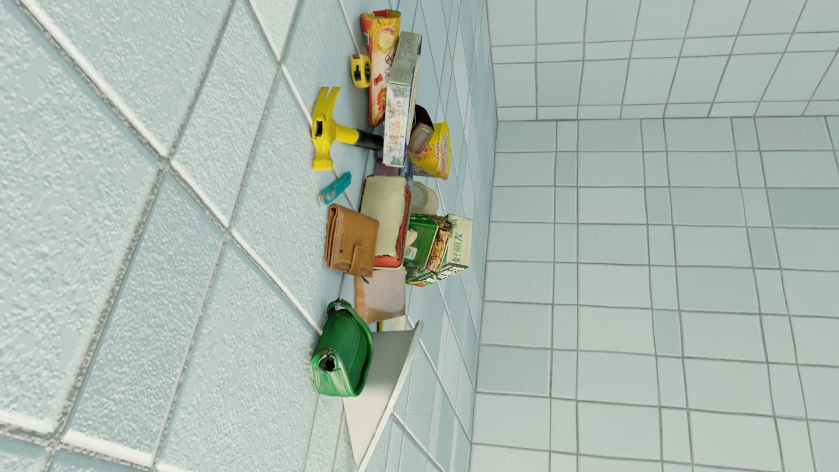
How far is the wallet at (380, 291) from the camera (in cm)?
113.6
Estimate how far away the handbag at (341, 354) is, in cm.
93.9
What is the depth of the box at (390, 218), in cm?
111.5
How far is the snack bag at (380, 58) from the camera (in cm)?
114.0
